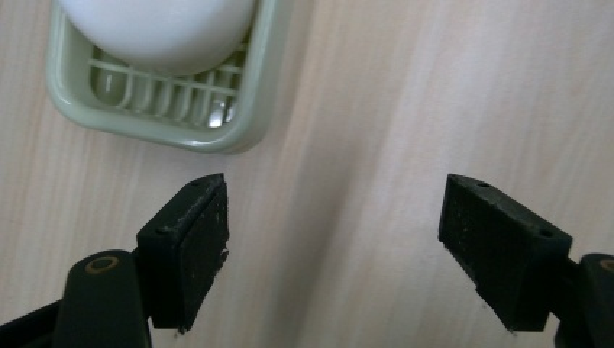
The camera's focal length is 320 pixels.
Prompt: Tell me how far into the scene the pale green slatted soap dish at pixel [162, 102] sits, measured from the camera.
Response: 14.5 centimeters

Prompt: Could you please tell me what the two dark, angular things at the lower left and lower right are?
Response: The fingers of a gripper

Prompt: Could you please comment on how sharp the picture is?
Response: The picture is somewhat soft and grainy, though the main shapes are still clear.

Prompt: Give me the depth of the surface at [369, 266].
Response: 15.8 centimeters

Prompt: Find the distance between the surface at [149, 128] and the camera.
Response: 12.4 centimeters

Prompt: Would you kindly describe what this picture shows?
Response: Two black gripper fingers are above a light wood-grain surface, with a pale green slatted dish holding a smooth white rounded object at the upper left.

